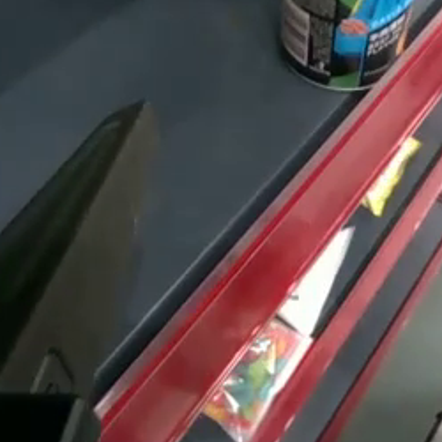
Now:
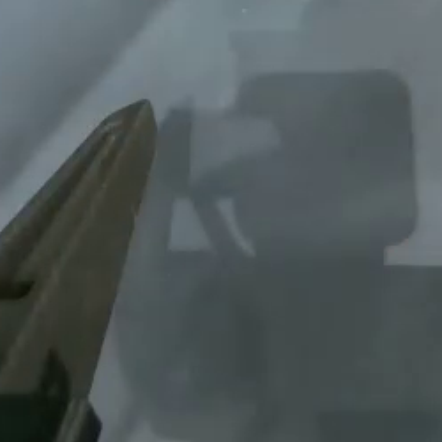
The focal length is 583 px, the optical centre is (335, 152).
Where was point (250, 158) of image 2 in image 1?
[131, 91]
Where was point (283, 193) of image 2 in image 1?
[148, 106]
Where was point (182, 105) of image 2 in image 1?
[95, 68]
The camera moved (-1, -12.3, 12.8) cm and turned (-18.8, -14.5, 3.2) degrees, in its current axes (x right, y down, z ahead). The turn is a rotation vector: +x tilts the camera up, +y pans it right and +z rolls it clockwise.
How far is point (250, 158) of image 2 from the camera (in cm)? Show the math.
In image 1: (131, 91)
Lens distortion: small
With the camera's turn undone = (131, 91) rotated by (18.8, 14.5, -3.2) degrees = (268, -100)
Disparity in y = -100 - 158 = -258 px
Pixels from centre = -100 - 152 = -252 px
Depth = (focal length * move down - pixels from centre * move ahead) / disparity = (583 * (-12.3) - (-252) * 12.8) / (-258) = (-7170.9 - (-3225.6)) / (-258) = -3945.3 / (-258) = 15.3 cm
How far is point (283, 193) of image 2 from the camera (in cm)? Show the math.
In image 1: (148, 106)
Lens distortion: small
With the camera's turn undone = (148, 106) rotated by (18.8, 14.5, -3.2) degrees = (286, -85)
Disparity in y = -85 - 193 = -278 px
Pixels from centre = -85 - 152 = -237 px
Depth = (focal length * move down - pixels from centre * move ahead) / disparity = (583 * (-12.3) - (-237) * 12.8) / (-278) = (-7170.9 - (-3033.6)) / (-278) = -4137.3 / (-278) = 14.9 cm
